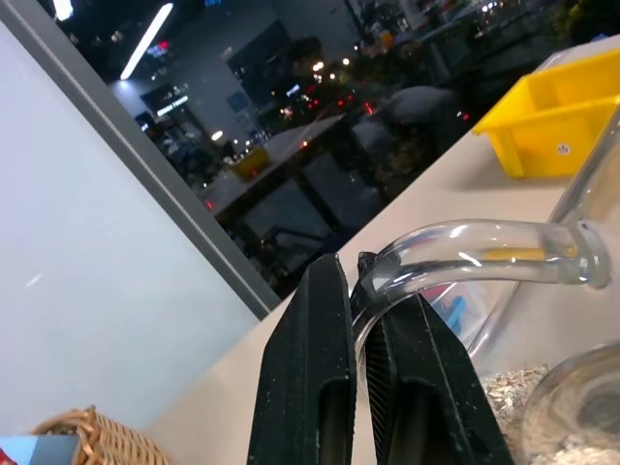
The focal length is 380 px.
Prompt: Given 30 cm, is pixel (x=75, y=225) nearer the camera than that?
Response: no

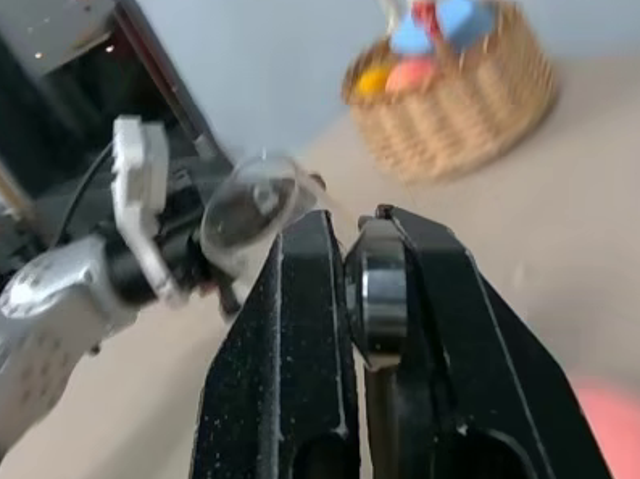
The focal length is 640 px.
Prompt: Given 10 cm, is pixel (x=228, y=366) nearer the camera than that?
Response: yes

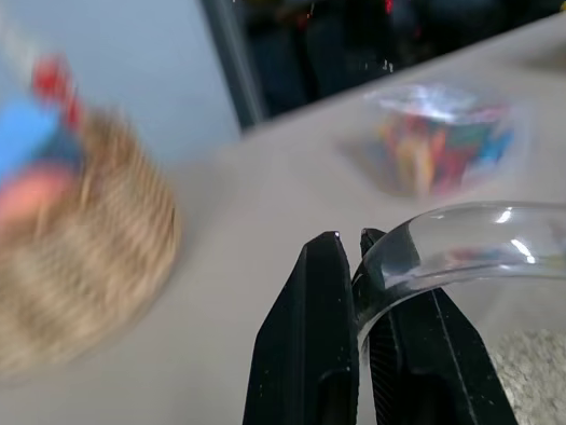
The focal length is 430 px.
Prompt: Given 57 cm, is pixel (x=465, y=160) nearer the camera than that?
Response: yes

